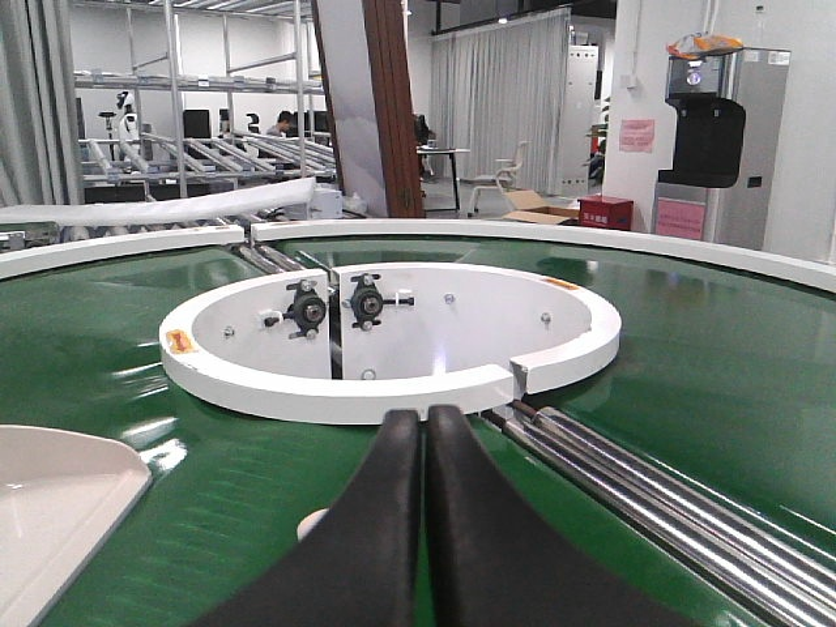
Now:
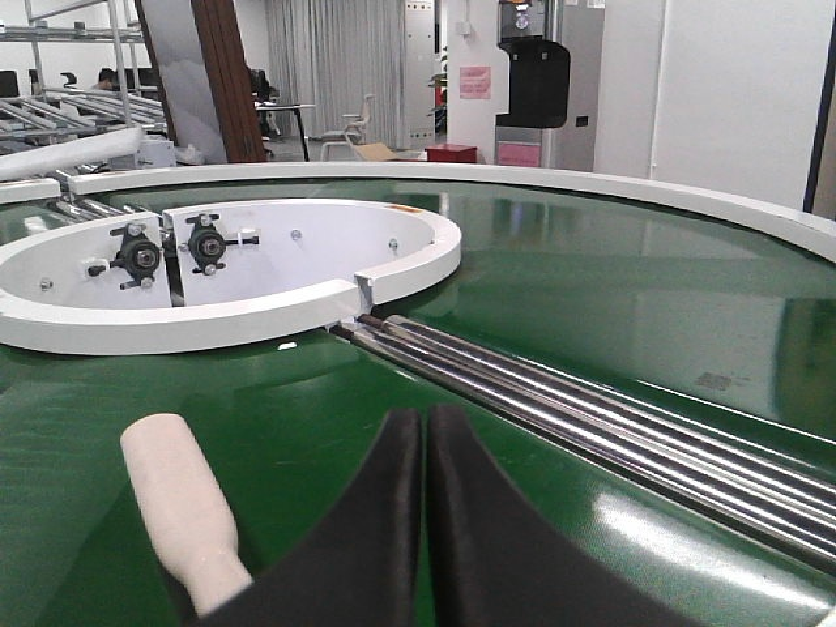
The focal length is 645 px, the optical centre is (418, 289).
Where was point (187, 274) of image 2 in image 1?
[346, 328]
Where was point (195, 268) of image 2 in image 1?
[354, 323]
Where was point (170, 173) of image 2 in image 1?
[338, 225]
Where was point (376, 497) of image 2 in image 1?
on the gripper
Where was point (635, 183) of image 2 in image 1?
[812, 269]
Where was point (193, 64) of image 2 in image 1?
[367, 121]
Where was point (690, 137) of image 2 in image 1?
out of view
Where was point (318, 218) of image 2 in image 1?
[472, 285]
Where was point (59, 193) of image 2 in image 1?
[242, 239]
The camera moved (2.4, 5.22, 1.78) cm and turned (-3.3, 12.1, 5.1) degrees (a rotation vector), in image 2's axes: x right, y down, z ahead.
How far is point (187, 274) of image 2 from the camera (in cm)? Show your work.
Same point in image 1: (346, 328)
Lens distortion: small
Corrected for the turn = (346, 328) rotated by (3.3, -12.1, -5.1) degrees = (205, 304)
Shift in y = 304 - 274 = 30 px
Pixels from centre = 304 - 289 = 15 px
Depth = (focal length · move down - pixels from centre · move ahead) / shift = (645 · 5.22 - 15 · 1.78) / 30 = (3366.9 - 26.7) / 30 = 3340.2 / 30 = 111.3 cm
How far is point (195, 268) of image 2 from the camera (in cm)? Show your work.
Same point in image 1: (354, 323)
Lens distortion: small
Corrected for the turn = (354, 323) rotated by (3.3, -12.1, -5.1) degrees = (214, 298)
Shift in y = 298 - 268 = 30 px
Pixels from centre = 298 - 289 = 9 px
Depth = (focal length · move down - pixels from centre · move ahead) / shift = (645 · 5.22 - 9 · 1.78) / 30 = (3366.9 - 16.02) / 30 = 3350.88 / 30 = 111.7 cm
